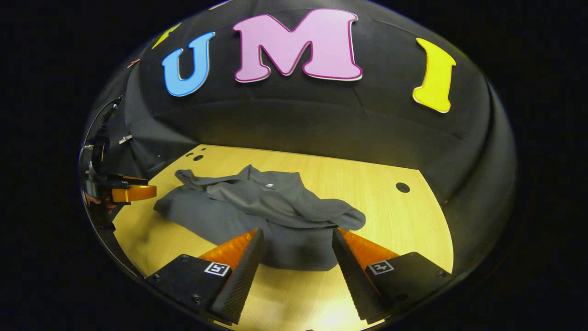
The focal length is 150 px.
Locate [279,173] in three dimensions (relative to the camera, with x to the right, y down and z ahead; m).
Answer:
(-0.050, 0.014, 0.462)

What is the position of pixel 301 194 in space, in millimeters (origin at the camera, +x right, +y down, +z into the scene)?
(16, 75, 380)

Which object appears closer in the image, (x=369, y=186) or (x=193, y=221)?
(x=193, y=221)

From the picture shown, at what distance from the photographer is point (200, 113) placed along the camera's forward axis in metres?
0.482

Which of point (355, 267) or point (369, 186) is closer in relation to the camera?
point (355, 267)

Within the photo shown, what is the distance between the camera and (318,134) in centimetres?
46.6

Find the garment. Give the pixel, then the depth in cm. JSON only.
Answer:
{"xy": [257, 207], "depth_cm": 31.3}

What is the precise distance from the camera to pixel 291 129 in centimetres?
47.7

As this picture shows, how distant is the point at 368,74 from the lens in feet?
0.861

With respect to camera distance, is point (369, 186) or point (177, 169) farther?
point (177, 169)

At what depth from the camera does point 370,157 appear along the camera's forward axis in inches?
19.16

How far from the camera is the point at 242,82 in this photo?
35.6cm

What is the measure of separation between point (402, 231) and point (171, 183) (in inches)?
30.40

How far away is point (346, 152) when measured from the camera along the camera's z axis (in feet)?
1.626

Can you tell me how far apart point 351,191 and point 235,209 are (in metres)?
0.308

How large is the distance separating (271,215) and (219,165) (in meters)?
0.357

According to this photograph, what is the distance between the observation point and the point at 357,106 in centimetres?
35.1

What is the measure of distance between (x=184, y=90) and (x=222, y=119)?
0.228 metres
